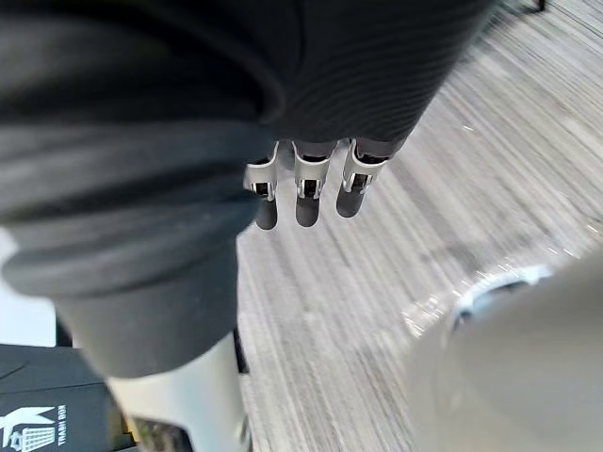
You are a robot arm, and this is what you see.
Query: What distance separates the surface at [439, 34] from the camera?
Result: Around 52 millimetres.
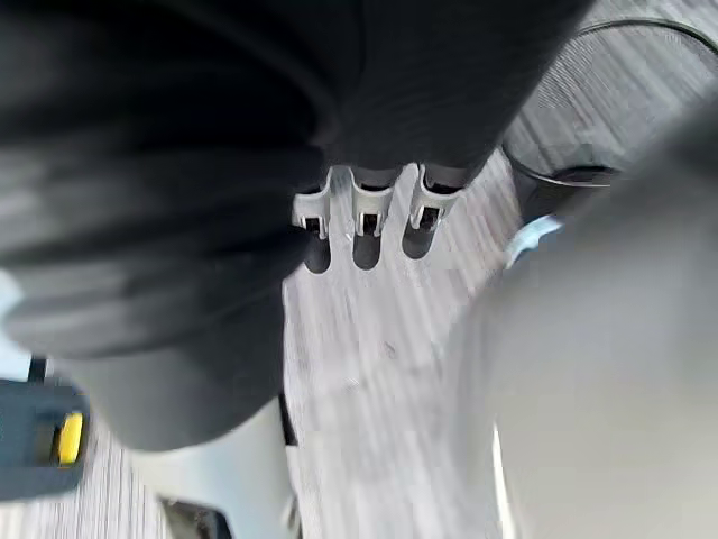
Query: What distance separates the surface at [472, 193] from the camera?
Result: Around 623 millimetres.
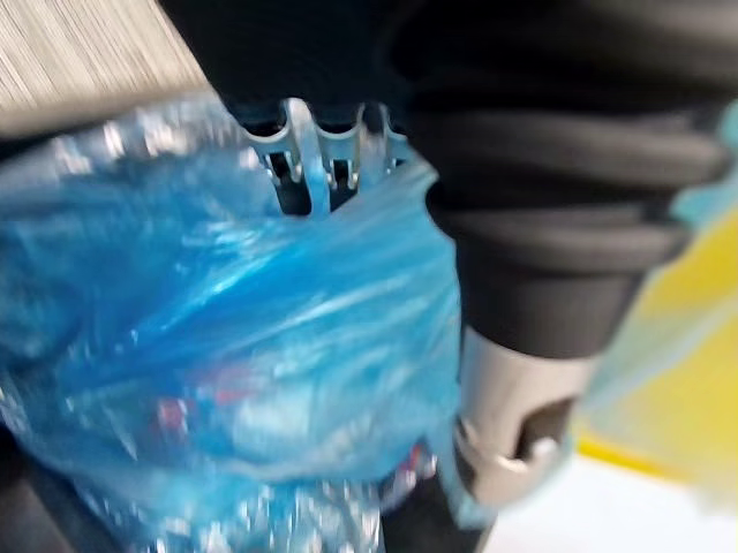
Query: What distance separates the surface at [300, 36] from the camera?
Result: Around 62 millimetres.
